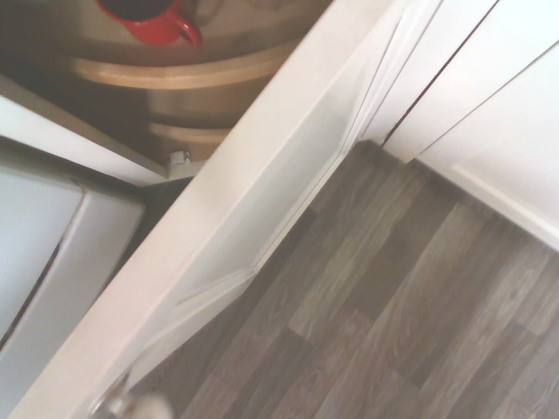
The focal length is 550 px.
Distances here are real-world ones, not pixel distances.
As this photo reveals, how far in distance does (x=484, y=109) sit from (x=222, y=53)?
0.945ft

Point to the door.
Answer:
[254, 217]

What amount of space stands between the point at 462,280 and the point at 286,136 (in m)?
0.83

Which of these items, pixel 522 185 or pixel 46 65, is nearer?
pixel 46 65

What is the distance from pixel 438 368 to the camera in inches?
37.76

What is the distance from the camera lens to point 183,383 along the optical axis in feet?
3.22

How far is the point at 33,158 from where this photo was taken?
24.61 inches

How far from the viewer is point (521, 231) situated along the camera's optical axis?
0.97 m

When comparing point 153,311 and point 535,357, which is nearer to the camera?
point 153,311

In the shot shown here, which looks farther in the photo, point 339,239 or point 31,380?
point 339,239

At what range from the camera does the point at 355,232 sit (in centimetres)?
98.1

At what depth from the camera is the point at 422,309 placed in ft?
3.17

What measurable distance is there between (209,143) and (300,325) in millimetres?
357

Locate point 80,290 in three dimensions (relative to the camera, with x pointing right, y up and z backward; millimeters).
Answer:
(-297, -121, -826)

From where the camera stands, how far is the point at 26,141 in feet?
1.75

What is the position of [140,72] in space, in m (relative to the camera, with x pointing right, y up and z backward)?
(-0.141, 0.139, -0.558)

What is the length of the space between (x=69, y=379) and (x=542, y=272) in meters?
0.93

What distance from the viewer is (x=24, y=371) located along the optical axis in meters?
0.81

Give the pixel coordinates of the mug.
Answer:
[150,13]
